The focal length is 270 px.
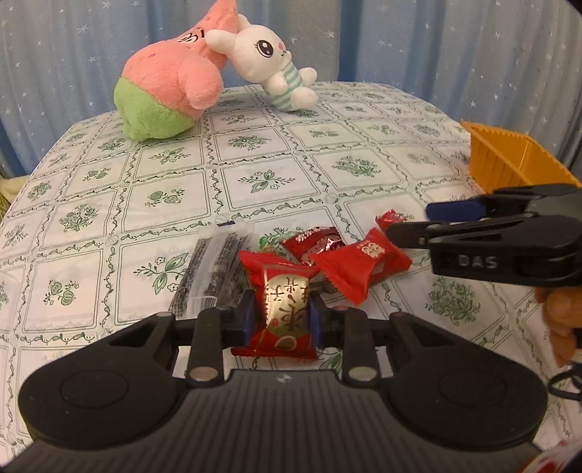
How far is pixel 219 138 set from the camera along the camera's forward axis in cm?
33.1

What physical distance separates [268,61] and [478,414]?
0.400m

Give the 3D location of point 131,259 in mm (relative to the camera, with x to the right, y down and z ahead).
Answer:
(-121, 23, 192)

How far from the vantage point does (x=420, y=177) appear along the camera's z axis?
28.2cm

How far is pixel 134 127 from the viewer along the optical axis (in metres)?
0.293

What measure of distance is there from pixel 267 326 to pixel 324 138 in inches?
10.57

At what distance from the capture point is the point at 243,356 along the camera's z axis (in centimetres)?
13.7

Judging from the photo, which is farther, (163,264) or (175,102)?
(175,102)

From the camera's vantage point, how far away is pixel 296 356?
135mm

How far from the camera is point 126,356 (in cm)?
6.0

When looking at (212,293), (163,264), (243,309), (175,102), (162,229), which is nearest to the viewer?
(243,309)

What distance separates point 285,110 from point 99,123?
36.2 centimetres

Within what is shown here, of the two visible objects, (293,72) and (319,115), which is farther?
(319,115)

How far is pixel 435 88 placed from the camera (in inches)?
25.68

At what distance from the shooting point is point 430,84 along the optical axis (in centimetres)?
65.5

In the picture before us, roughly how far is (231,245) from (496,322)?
8.34 inches

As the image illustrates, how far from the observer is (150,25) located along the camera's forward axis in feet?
1.642

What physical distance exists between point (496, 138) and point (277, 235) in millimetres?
344

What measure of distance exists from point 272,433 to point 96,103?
86.6 cm

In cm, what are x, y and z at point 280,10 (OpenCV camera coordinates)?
(-0.7, -51.6, 48.4)

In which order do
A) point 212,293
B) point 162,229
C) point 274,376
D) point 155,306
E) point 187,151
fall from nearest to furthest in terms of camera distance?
point 274,376, point 212,293, point 155,306, point 162,229, point 187,151

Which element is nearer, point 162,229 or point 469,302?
point 469,302

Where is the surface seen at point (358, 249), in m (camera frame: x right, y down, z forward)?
(0.050, 0.013, 0.177)
